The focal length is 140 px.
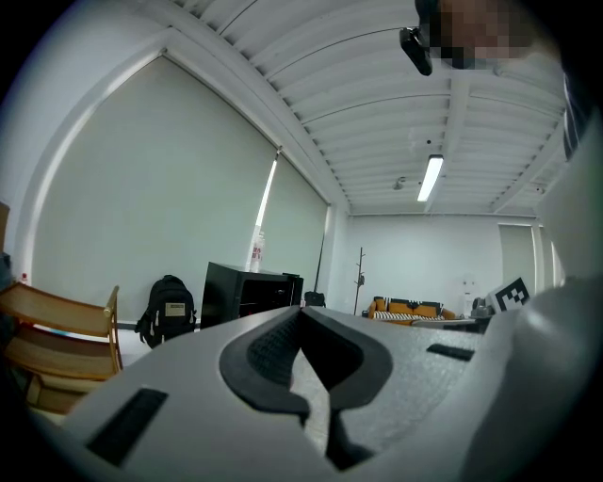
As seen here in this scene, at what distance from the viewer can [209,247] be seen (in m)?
1.063

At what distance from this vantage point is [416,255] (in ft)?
9.517

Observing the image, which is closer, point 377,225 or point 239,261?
point 239,261

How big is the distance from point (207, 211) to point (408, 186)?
11.059ft

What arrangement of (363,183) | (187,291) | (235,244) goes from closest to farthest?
(187,291)
(235,244)
(363,183)

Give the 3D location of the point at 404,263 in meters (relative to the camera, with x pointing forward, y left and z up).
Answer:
(3.007, -2.503, -0.600)

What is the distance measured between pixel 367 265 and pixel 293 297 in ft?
10.412

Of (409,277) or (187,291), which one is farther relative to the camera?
(409,277)

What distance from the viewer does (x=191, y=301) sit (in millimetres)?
782

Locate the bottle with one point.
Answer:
(255, 249)

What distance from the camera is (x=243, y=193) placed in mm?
1325

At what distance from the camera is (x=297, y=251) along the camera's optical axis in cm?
218.7

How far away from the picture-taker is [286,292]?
0.809 metres

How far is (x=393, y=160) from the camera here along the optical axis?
1908mm

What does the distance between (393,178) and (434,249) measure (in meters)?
2.096

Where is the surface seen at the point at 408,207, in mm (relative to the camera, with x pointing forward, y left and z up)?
(3101, -2721, 797)

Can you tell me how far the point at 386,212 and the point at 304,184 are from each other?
2453 mm

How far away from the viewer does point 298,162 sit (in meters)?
1.955
